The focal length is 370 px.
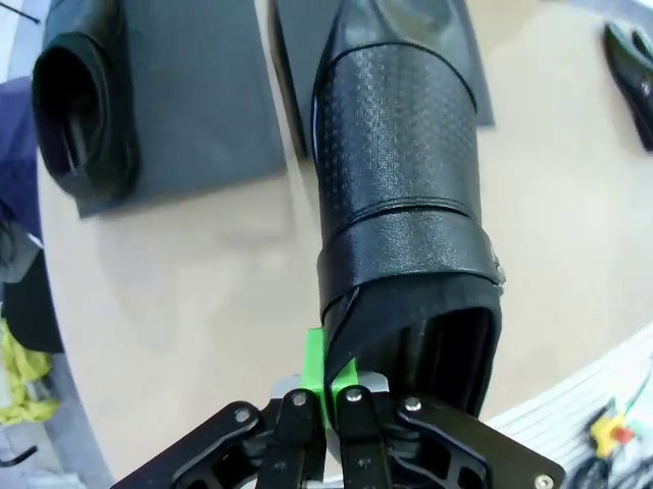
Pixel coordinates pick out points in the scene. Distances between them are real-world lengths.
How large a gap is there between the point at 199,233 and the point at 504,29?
522 millimetres

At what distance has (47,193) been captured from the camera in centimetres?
35.6

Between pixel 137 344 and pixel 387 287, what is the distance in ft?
1.171

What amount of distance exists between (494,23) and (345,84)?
1.605ft

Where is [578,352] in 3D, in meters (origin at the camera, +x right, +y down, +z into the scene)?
(0.362, 0.148, 0.441)

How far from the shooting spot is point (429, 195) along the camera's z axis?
0.385 ft

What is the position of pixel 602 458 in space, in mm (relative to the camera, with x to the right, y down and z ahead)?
(618, 471, 574)

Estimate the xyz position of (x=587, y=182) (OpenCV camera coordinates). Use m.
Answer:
(0.387, -0.103, 0.456)

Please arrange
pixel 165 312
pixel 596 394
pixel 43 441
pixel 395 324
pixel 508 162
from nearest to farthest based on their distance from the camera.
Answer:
1. pixel 395 324
2. pixel 165 312
3. pixel 508 162
4. pixel 596 394
5. pixel 43 441

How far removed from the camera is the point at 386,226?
0.380 ft

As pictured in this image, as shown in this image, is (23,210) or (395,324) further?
(23,210)

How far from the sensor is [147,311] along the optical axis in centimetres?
37.0

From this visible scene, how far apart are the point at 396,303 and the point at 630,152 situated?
25.76 inches

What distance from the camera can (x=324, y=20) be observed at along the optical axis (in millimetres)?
316

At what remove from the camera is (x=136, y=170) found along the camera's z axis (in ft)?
1.011

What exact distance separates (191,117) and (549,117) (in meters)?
0.476

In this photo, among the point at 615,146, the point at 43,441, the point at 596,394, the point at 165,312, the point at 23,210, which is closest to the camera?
the point at 165,312

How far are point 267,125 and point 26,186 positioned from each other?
755 mm

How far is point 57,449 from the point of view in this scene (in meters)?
1.121

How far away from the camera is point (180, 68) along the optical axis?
29.8 centimetres

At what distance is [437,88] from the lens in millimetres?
127

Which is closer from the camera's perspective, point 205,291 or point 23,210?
point 205,291

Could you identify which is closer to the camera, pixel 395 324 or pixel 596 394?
pixel 395 324
